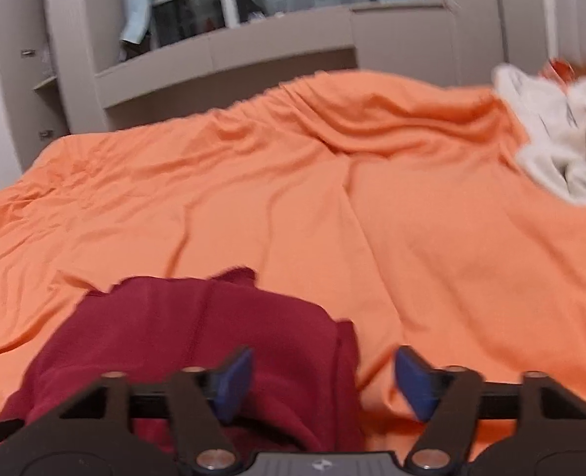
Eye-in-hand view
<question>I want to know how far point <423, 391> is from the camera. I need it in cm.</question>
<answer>9.4 centimetres</answer>
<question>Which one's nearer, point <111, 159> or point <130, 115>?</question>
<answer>point <111, 159></answer>
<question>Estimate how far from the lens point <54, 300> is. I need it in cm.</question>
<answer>41.5 centimetres</answer>
